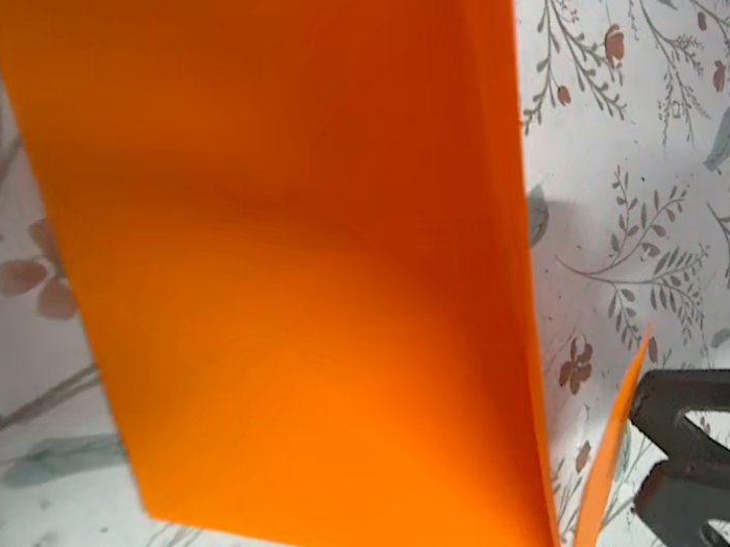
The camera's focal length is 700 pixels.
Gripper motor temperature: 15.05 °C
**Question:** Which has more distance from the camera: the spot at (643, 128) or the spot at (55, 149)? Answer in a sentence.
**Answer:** The farther one is the spot at (643, 128).

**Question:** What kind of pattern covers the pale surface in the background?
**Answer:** It has a botanical print of leafy sprigs and small flowers.

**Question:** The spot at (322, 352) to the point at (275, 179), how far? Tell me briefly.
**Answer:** Around 2.9 centimeters, point to point.

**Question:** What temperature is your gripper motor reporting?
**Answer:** 15.05 °C

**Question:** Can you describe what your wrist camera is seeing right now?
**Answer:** A big, smooth orange object fills much of the view, in front of a pale surface printed with plants. At the lower right there are dark gripper fingers, with a thin, pointed orange piece next to them.

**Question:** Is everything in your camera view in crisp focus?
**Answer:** No, the view looks soft, and the big surface closest to me is blurry.

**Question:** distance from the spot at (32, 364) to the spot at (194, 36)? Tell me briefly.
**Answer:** Straight line: 5.2 centimeters.

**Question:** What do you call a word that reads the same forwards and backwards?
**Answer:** A word like that is called a palindrome.

